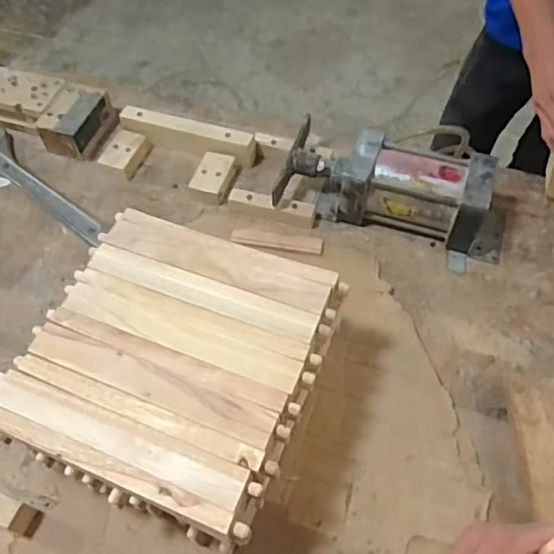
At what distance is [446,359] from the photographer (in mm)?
690

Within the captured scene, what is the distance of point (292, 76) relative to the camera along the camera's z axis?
2194 millimetres

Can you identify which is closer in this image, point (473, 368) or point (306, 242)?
point (473, 368)

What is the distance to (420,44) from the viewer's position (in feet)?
7.504

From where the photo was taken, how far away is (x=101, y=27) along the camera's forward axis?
2384mm

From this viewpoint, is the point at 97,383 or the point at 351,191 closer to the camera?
the point at 97,383

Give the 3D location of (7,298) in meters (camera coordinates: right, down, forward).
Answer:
(-0.370, 0.029, 0.756)

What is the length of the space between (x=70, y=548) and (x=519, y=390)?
0.515 m

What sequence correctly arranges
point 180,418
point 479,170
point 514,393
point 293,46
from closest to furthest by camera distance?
point 180,418 → point 514,393 → point 479,170 → point 293,46

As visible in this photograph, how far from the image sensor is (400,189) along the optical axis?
28.54 inches

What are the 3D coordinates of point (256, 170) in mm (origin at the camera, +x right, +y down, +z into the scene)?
(-31, -165, 862)

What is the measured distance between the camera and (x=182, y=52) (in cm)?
229.3

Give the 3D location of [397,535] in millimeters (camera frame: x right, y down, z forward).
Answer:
(122, 262, 580)

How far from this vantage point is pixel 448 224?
73.1 cm

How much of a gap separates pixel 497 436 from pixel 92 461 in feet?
1.424

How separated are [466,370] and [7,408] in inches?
19.89

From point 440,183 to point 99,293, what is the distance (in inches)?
17.35

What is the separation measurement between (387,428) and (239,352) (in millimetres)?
218

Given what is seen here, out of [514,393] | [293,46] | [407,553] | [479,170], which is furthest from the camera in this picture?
[293,46]

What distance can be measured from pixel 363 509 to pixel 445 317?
10.26 inches

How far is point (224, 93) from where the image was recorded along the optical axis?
2.142 metres

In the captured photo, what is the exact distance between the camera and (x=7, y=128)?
0.910 metres

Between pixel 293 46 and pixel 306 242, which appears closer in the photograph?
pixel 306 242
